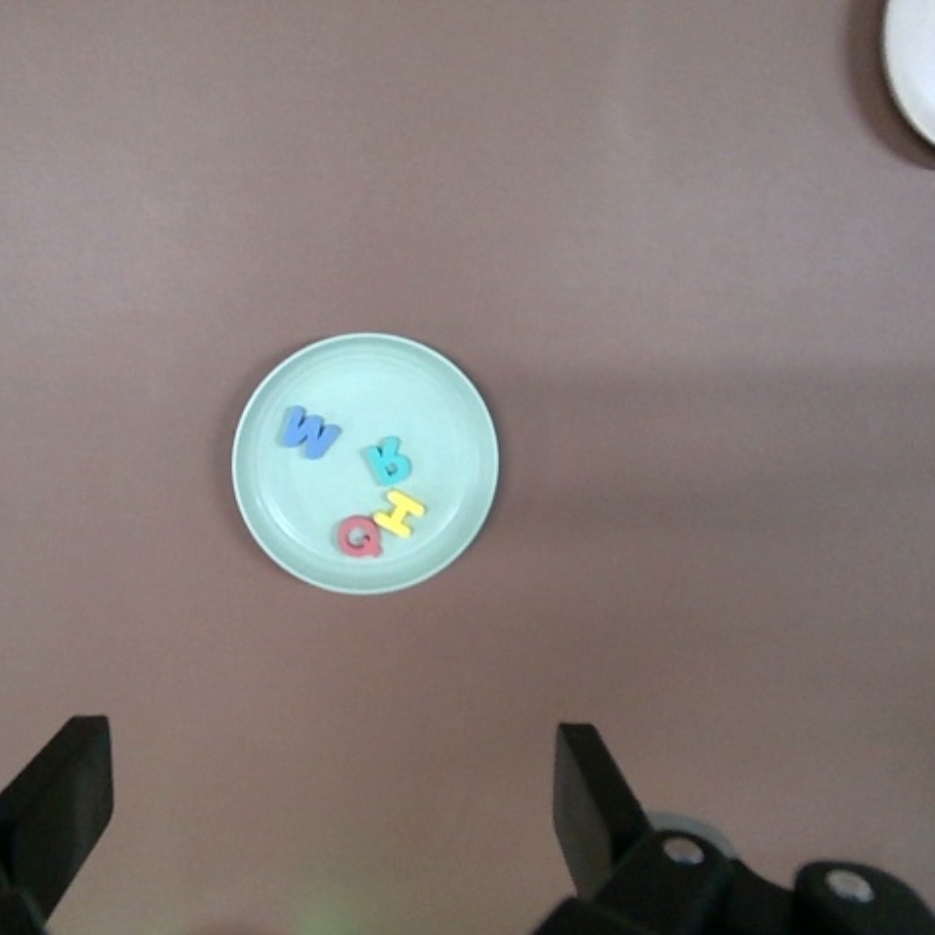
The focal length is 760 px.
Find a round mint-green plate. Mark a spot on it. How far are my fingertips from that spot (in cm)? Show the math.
Where the fingertips would meet: pixel (334, 761), depth ~ 16.4 cm
Round mint-green plate: pixel (382, 388), depth ~ 57.0 cm
Ahead = object depth - fingertip depth = 57.0 - 16.4 = 40.6 cm
Right of the fingertips ~ 1.1 cm
Down from the fingertips ~ -12.8 cm
Distance = sqrt(ahead**2 + right**2 + down**2) = sqrt(40.6**2 + 1.1**2 + (-12.8)**2) = 42.6 cm
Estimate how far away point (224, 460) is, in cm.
57.8
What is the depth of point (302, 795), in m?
0.648
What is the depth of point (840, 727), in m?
0.674
